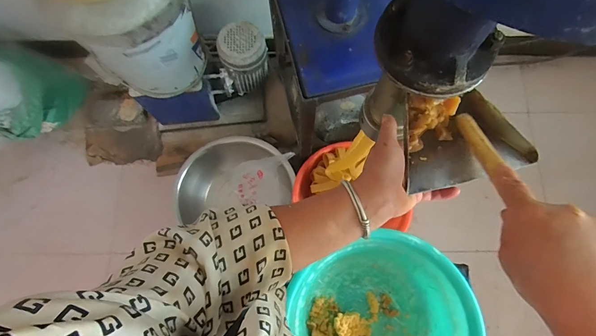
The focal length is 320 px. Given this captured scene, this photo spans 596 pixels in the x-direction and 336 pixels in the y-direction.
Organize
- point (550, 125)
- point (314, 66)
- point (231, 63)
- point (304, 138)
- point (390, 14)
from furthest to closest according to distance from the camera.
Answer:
1. point (550, 125)
2. point (231, 63)
3. point (304, 138)
4. point (314, 66)
5. point (390, 14)

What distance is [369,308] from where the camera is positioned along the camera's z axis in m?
0.869

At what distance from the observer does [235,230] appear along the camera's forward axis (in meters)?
0.334

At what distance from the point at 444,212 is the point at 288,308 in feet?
3.002

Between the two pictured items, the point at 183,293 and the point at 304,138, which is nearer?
the point at 183,293

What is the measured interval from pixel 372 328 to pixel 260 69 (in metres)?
0.987

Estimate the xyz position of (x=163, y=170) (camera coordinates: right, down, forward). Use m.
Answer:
(-0.638, 0.009, 1.534)

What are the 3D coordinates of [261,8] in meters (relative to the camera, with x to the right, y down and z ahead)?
(-0.131, -0.578, 1.172)

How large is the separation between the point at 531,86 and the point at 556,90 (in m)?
0.124

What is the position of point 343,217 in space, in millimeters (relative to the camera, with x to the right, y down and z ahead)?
(49, 53, 347)

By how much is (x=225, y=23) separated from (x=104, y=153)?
0.889 meters

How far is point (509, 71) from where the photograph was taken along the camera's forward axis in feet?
5.298

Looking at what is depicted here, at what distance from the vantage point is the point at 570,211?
250mm

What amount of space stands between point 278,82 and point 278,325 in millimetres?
1259

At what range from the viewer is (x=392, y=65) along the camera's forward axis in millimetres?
372

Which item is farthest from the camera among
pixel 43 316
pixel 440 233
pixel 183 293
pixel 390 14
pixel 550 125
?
pixel 550 125

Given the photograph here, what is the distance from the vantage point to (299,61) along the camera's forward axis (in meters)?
0.816

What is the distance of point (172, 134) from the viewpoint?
154.3 cm

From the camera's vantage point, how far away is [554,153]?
1.597m

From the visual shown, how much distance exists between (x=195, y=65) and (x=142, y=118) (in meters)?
0.600

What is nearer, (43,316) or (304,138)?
(43,316)

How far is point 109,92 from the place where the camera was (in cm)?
148.9
